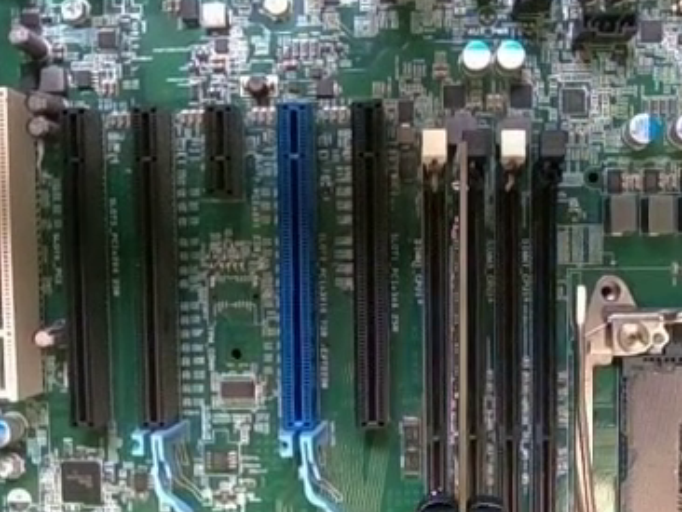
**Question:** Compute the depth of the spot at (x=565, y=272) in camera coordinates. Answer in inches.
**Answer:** It's roughly 8.1 in from the lens.

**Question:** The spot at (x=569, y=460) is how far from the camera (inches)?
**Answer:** About 8.0 in.

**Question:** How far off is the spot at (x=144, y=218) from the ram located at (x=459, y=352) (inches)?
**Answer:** The distance is about 3.8 in.

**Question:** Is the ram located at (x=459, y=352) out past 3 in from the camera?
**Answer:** Yes.

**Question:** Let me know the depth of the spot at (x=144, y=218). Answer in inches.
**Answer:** Roughly 8.4 in.

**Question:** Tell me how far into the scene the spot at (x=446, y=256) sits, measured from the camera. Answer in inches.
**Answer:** Depth: 8.1 in.

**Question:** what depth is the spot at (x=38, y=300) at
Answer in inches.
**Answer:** It's roughly 8.5 in from the lens.

